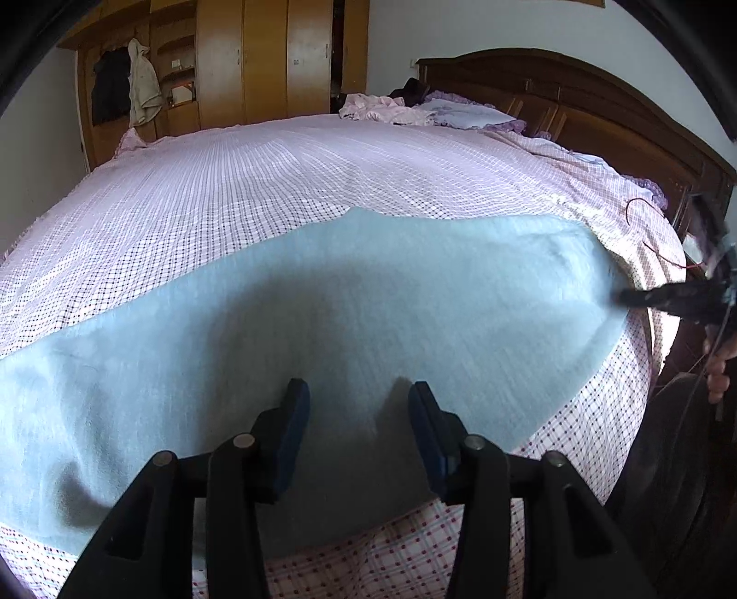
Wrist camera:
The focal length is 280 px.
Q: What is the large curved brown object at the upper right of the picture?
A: It is the wooden headboard of a bed.
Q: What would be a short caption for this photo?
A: Light-blue cloth spread on a bed
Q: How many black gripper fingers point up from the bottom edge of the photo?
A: Two
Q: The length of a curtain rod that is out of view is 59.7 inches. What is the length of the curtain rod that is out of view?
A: The curtain rod is 59.7 inches long.
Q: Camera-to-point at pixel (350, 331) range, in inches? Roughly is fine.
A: The z-distance from the camera to the point at pixel (350, 331) is 5 inches.
